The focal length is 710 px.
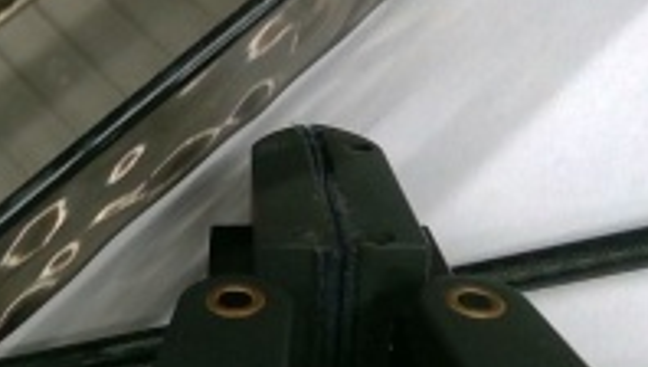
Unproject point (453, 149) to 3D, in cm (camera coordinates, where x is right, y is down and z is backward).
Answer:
(2.1, -0.6, -11.9)

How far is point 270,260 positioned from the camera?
0.246 ft

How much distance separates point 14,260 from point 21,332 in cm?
2.4

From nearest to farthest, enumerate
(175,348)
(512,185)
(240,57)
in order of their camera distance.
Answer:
(175,348) → (240,57) → (512,185)

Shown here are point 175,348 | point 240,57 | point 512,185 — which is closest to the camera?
point 175,348

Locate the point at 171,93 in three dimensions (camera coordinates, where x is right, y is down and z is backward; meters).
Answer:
(-0.019, -0.011, -0.088)

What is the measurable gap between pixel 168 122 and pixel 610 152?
0.07 meters

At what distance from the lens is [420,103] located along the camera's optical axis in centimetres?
12.1

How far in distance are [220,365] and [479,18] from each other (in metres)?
0.09

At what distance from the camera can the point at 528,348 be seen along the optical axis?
6.5 cm

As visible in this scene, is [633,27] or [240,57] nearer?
[240,57]

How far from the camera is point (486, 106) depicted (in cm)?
12.1

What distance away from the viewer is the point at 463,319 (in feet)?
0.23

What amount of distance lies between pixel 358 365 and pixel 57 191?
0.04 metres

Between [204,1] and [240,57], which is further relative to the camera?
[204,1]

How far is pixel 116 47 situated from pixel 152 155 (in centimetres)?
3.3

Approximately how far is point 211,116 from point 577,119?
6.1cm

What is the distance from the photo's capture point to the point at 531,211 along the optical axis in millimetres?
116

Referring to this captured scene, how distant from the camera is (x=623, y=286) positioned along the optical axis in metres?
0.11

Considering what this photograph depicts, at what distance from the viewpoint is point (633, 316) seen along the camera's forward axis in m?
0.11

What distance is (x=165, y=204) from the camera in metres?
0.11

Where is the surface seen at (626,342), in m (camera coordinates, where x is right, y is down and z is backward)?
(0.044, 0.023, -0.111)
